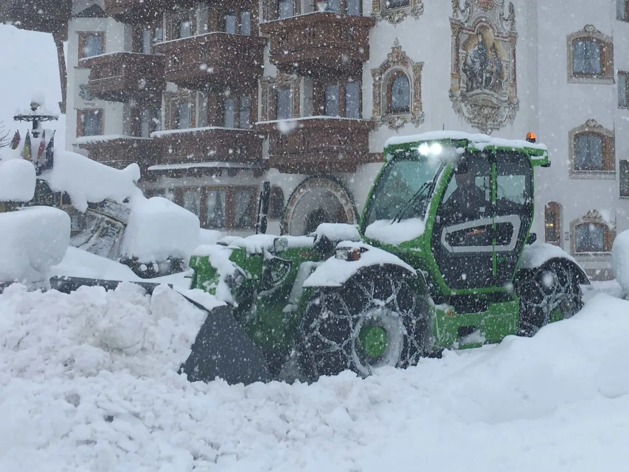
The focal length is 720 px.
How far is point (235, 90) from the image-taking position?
21.8m

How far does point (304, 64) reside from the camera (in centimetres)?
1897

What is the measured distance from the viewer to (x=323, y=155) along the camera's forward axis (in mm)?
18065

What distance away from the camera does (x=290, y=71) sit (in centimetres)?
2001

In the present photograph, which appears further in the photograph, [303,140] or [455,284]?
[303,140]

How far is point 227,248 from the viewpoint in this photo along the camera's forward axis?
22.9 ft

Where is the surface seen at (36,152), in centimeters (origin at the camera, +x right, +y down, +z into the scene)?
(-467, -142, 1289)

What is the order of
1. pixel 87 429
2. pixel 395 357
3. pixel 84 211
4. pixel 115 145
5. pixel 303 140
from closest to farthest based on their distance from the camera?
1. pixel 87 429
2. pixel 395 357
3. pixel 84 211
4. pixel 303 140
5. pixel 115 145

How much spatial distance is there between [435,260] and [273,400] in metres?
2.33

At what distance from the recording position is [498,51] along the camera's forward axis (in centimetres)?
1774

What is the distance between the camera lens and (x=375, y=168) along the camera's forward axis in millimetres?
18646

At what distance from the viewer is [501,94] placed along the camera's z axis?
58.2 ft

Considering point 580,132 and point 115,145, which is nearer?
point 580,132

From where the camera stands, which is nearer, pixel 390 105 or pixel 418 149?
pixel 418 149

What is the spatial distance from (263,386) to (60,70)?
24.6m

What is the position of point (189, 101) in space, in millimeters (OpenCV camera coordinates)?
(-3778, -4138, 22819)

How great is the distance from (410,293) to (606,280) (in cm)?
1366

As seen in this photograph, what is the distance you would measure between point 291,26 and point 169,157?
5.54 meters

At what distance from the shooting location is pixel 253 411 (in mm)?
5079

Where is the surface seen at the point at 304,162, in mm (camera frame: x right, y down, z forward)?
(-236, -1849, 18389)

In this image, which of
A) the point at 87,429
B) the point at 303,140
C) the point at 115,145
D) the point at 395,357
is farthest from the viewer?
the point at 115,145

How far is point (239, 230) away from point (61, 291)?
14514 mm

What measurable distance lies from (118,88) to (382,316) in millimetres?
18446
